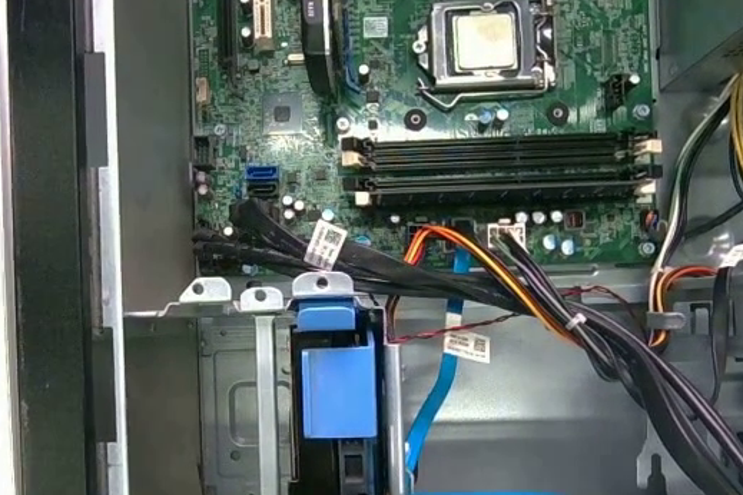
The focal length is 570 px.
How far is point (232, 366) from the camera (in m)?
0.320
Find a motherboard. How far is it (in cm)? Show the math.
Pixel: (382, 99)
Endpoints: (195, 113), (652, 113)
Size in pixels = 652 - 195 = 457 px
Real size ~ 24.4 cm
Distance from the camera = focal length * real size / size in pixels = 570 * 24.4 / 457 = 30.4 cm
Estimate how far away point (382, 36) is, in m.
0.306
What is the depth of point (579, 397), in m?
0.317
